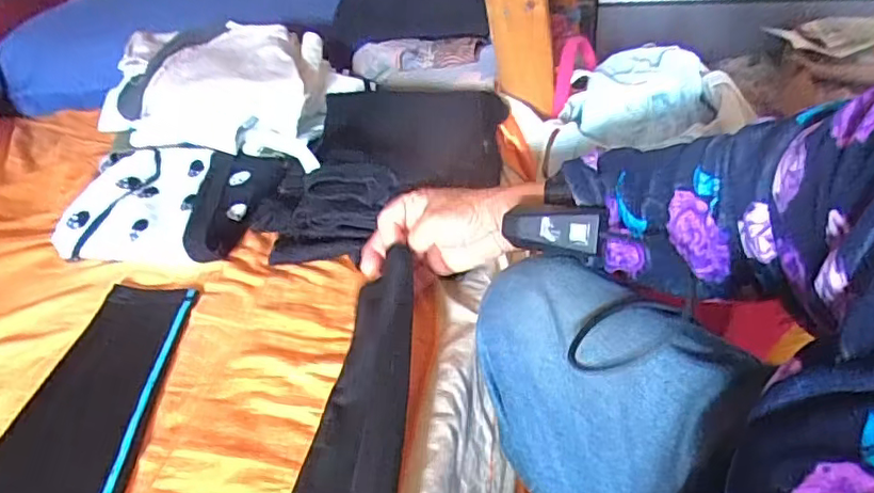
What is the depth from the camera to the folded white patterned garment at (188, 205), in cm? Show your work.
Edges: (51, 241), (295, 162)
Actual span across the line of sight ≈ 28.2 cm
Span in pixels = √((295 - 51)² + (241 - 162)²) = 256 px
Focal length ≈ 610 px
Depth = focal length · actual span / span in pixels = 610 · 28.2 / 256 = 67.2 cm
